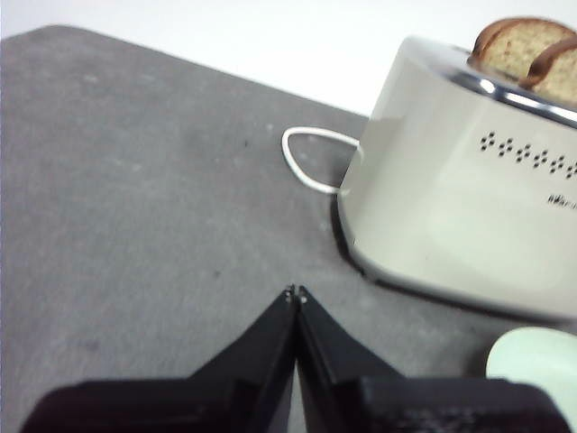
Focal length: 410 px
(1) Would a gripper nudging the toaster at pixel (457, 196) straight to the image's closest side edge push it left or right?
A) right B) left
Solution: A) right
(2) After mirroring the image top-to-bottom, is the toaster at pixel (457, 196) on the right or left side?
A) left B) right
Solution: B) right
